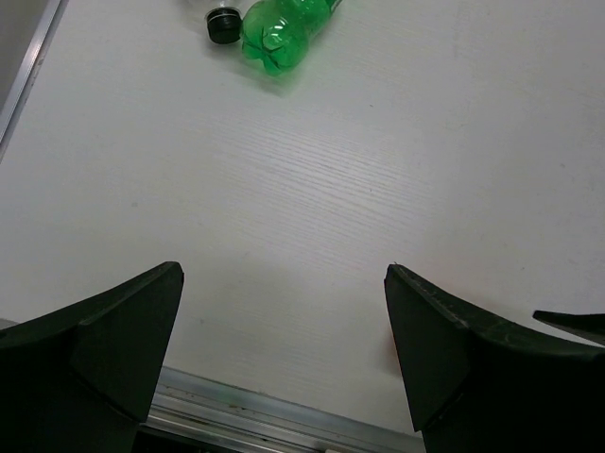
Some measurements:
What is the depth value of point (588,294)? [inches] Looks like 14.6 in.
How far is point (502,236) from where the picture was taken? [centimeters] That's 36.7 cm.
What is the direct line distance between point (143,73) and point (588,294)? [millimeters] About 487 mm apart.
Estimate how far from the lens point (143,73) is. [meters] Point (143,73) sits about 0.341 m away.
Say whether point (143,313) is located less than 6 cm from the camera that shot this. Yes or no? no
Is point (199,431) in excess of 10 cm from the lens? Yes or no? yes
